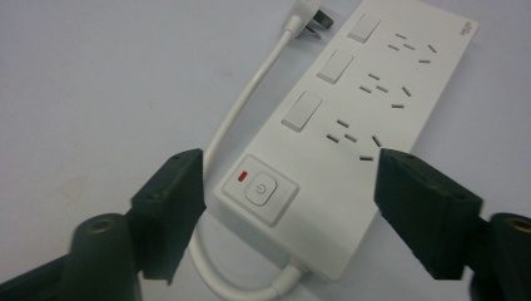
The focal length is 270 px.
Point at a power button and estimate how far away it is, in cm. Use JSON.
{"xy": [261, 188], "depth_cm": 15.7}
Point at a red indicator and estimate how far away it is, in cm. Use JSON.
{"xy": [242, 177], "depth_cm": 16.1}
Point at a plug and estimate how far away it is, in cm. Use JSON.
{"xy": [306, 21], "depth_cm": 21.4}
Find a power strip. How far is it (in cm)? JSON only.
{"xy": [370, 118], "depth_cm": 17.3}
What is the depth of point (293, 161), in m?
0.164
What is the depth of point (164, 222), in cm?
6.9
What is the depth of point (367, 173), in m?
0.158
